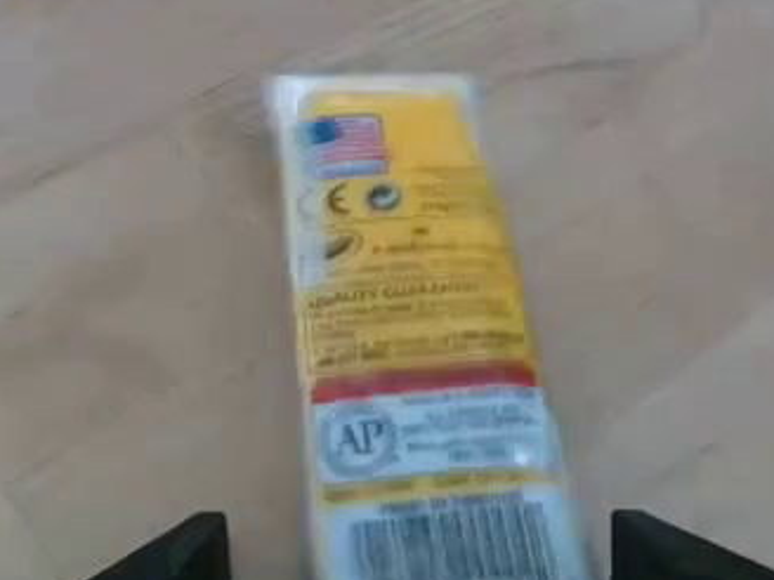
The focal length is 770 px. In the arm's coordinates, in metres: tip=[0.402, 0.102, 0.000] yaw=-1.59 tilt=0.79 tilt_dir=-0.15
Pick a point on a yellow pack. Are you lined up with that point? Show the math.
Yellow pack: pixel (423, 359)
Spot straight below the gripper: (411, 536)
Gap right in the image ~ -0.001 m
Gap up in the image ~ 0.019 m
Image right, in the arm's axes = (cos(yaw), sin(yaw)) = (cos(-1.59), sin(-1.59)) = (-0.019, -1.000)
Image up, in the arm's axes = (-sin(yaw), cos(yaw)) = (1.000, -0.019)
Move = gap right * image right + gap up * image up = -0.001 * (-0.019, -1.000) + 0.019 * (1.000, -0.019) = (0.019, 0.001) m
Target = tip + move = (0.402, 0.102) + (0.019, 0.001) = (0.421, 0.103) m
Distance to move = sqrt(0.019**2 + 0.001**2) = 0.019 m
Lined up (within 0.02 m)? 0.019 < 0.02, so yes
